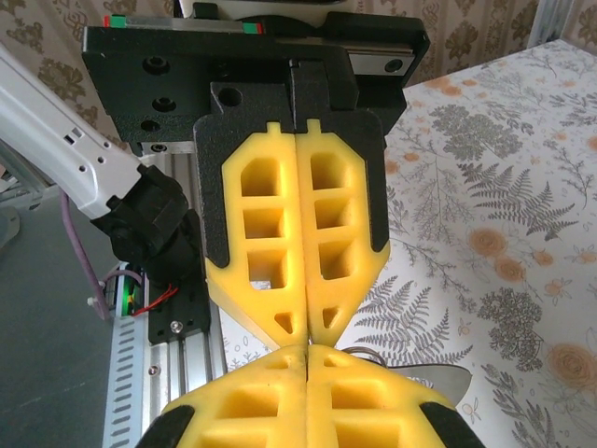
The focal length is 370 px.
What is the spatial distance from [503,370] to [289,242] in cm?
32.5

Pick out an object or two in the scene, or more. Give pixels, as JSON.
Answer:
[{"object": "keyring", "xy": [364, 351]}]

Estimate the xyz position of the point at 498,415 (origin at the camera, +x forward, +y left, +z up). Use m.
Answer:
(0.307, -0.168, -0.164)

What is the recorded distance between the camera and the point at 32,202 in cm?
64.2

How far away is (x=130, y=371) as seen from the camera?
1.302 ft

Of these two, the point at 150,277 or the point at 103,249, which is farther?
the point at 103,249

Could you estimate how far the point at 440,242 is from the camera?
43.1cm

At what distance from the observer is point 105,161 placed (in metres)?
0.344

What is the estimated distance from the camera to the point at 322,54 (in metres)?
0.107

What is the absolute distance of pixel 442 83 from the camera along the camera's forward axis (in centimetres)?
64.9

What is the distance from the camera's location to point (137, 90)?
0.104 metres

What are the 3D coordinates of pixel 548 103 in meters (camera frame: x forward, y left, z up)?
(0.562, -0.385, 0.188)

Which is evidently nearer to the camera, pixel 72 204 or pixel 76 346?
pixel 76 346

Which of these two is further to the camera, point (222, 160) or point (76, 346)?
point (76, 346)

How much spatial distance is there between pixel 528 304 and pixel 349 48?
1.161 ft

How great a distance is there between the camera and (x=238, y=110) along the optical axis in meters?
0.099

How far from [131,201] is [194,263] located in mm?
121

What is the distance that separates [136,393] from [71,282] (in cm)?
21.1
